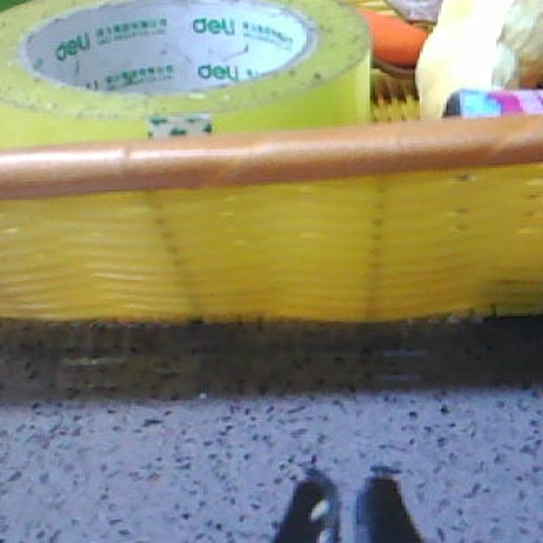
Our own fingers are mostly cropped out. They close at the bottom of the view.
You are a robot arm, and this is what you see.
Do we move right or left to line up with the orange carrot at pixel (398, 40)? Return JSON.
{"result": "right"}
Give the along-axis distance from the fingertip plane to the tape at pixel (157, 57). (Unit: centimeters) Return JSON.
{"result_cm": 18.1}
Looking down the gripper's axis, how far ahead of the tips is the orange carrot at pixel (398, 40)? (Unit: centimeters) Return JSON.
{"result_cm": 22.6}
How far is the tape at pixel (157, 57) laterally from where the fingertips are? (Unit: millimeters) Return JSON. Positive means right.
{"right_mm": -56}
